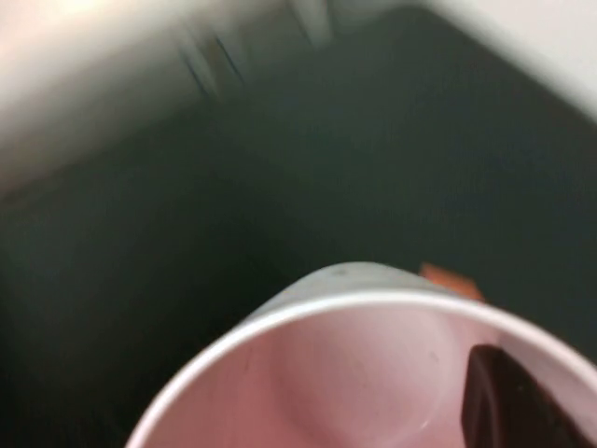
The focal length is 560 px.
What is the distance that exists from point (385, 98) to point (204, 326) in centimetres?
27.1

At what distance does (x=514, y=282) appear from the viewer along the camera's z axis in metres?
0.391

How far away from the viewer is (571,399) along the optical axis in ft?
0.318

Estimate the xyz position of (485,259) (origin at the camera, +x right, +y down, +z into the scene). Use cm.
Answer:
(13.9, 2.1, 40.6)

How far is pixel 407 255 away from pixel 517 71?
232 millimetres

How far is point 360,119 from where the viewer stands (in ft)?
1.681

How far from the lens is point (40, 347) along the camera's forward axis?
41.4 centimetres

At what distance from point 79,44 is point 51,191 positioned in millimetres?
172

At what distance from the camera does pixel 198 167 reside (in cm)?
50.3

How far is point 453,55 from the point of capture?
21.66 inches

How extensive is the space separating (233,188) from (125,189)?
0.098 m

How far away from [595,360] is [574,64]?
0.296m

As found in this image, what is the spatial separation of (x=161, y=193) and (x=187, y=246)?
67mm

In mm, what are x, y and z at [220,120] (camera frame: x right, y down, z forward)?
(-67, -105, 539)

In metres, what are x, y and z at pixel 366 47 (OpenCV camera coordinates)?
(0.077, -0.187, 0.578)

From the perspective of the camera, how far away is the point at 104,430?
369mm

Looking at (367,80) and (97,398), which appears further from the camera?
(367,80)

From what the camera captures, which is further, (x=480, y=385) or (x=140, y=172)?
(x=140, y=172)

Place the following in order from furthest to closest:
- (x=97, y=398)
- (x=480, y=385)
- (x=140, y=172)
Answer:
1. (x=140, y=172)
2. (x=97, y=398)
3. (x=480, y=385)

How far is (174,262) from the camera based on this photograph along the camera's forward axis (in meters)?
0.443

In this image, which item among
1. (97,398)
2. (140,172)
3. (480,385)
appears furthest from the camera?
(140,172)

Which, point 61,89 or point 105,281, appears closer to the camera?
point 105,281

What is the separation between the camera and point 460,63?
542 millimetres
